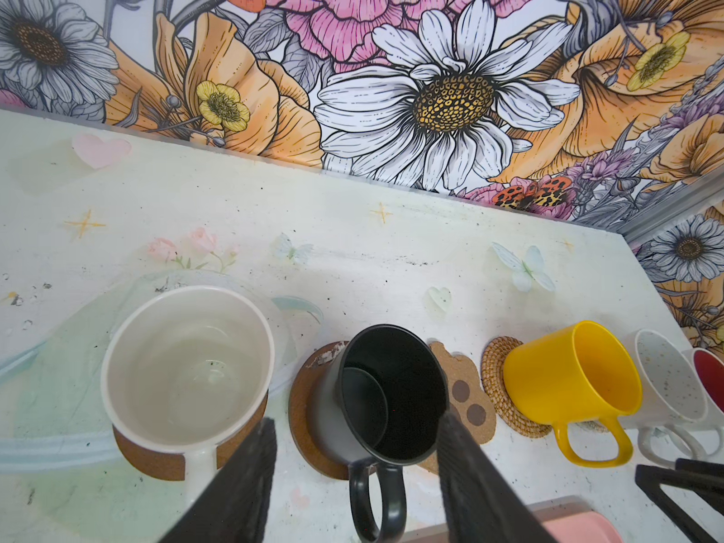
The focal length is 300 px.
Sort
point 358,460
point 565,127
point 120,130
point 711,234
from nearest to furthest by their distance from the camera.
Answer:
1. point 358,460
2. point 120,130
3. point 565,127
4. point 711,234

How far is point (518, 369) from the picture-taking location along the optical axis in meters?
0.34

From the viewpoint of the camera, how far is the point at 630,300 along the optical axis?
1.817 ft

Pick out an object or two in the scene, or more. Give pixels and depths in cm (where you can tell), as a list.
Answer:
- black cup (386, 390): 28.8 cm
- plain white cup (189, 367)

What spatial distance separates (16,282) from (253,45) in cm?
29.4

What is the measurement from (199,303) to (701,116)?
711 mm

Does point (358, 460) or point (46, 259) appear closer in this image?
point (358, 460)

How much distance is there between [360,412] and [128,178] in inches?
13.06

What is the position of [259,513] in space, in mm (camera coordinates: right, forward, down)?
(-27, 82, 60)

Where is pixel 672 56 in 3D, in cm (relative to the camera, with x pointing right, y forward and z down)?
(38.6, 37.5, -24.9)

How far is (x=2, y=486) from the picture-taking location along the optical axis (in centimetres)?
19.4

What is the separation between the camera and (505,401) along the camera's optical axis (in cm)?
35.3

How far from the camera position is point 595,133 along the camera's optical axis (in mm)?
461

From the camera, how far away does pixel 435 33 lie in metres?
0.32

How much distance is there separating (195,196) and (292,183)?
0.387 feet

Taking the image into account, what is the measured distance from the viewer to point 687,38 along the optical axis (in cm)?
35.9

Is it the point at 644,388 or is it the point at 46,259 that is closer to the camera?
the point at 46,259

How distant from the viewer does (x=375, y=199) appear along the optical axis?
442 mm
